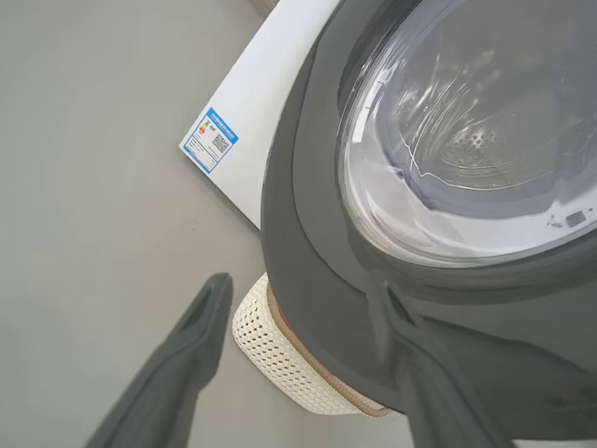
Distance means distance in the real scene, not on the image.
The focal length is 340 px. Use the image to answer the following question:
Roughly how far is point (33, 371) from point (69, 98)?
1.393 feet

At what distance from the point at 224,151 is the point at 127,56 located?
30.9cm

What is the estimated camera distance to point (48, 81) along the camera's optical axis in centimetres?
53.6

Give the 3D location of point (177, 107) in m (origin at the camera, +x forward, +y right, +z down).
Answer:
(0.701, -0.252, -0.242)

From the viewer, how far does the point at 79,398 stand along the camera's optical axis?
37.7 centimetres

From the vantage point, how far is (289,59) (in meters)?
0.478

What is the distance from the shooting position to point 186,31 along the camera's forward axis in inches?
33.26

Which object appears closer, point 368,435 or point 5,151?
point 5,151

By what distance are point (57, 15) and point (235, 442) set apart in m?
0.797

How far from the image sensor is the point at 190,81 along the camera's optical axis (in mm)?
764

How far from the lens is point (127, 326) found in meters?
0.449

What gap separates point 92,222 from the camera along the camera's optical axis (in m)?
0.483

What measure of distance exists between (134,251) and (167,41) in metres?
0.544

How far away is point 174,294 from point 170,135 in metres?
0.320

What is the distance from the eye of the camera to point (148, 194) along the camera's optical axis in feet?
1.851

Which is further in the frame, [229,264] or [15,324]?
[229,264]

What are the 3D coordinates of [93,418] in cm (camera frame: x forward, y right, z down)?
(37.5, -23.4, 22.2)

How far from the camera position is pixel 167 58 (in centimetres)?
74.9

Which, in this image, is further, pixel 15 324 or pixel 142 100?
pixel 142 100

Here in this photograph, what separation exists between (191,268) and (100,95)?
1.147 feet

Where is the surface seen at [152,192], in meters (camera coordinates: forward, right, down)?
(0.571, -0.247, -0.053)
